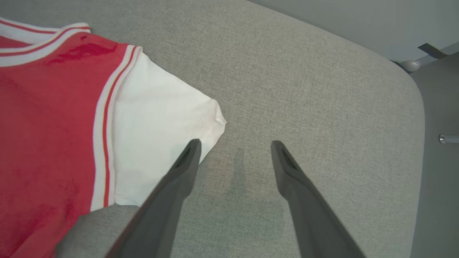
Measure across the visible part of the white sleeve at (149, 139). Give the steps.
Real size ≈ 13.1 cm
Opposite edges: (114, 194), (187, 84)
Size in pixels = √((187 - 114)² + (194 - 84)²) = 132 px
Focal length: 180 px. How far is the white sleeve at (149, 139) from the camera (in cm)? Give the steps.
Distance = focal length × real size / size in pixels = 180 × 13.1 / 132 = 17.9 cm
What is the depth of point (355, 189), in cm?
21.3
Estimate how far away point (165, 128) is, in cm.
18.2
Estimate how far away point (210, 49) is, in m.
0.209
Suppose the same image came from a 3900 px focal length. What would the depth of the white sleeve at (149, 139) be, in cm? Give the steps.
Distance = focal length × real size / size in pixels = 3900 × 13.1 / 132 = 387.0 cm
